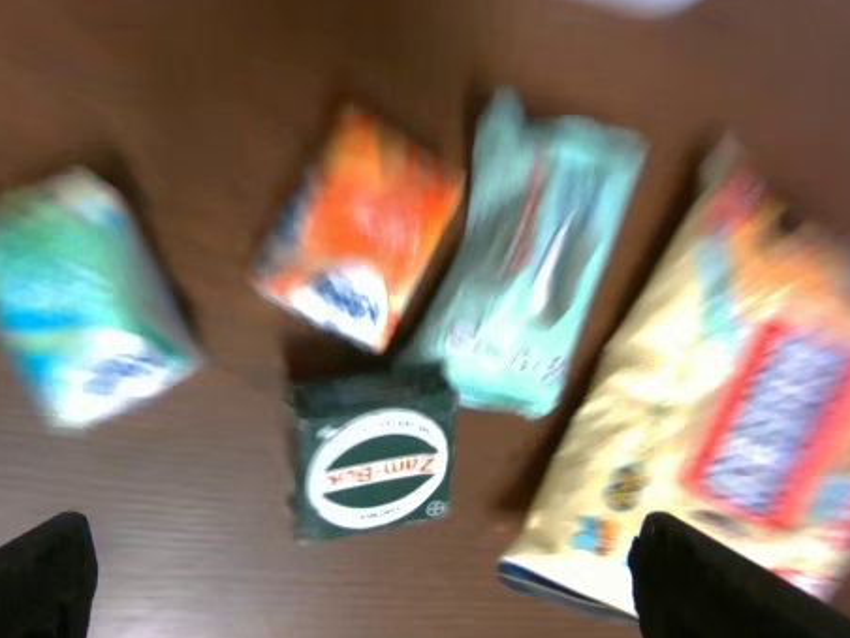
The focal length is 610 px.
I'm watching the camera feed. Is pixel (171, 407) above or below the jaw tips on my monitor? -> above
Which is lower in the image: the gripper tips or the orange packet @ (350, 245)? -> the gripper tips
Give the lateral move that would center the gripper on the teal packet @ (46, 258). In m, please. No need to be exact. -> 0.10 m to the left
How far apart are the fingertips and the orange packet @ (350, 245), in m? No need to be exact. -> roughly 0.14 m
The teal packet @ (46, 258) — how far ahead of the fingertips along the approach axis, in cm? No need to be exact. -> roughly 11 cm
